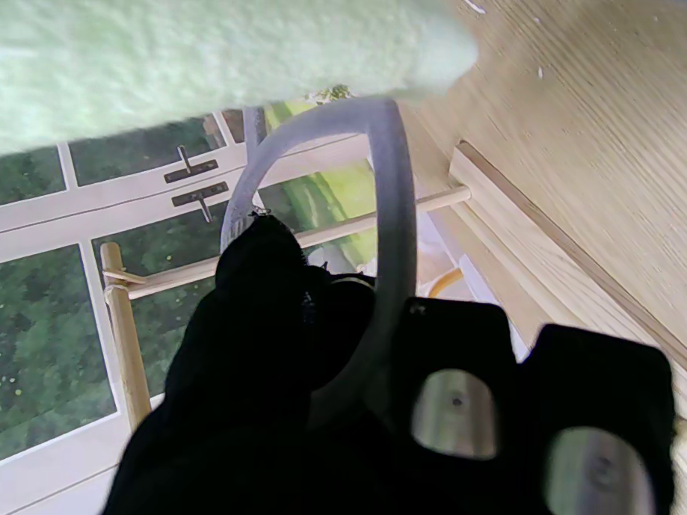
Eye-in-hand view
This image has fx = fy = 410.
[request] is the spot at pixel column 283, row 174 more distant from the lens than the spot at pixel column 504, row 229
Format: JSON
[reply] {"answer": true}
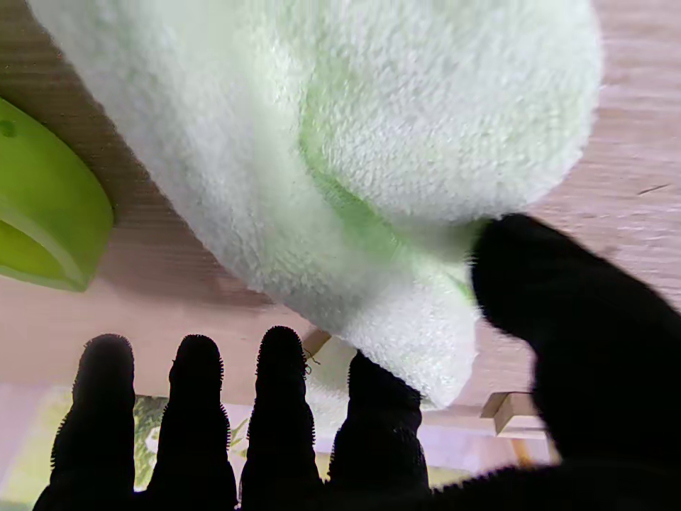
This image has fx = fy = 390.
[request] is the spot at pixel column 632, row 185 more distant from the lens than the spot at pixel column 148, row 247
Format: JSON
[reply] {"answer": false}
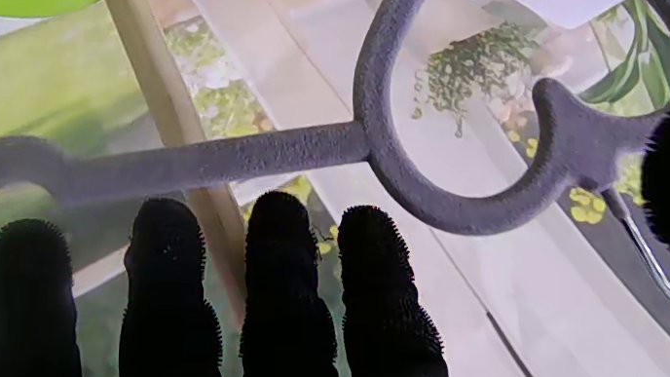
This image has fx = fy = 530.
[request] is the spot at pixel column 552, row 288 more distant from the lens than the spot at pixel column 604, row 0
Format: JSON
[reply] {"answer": false}
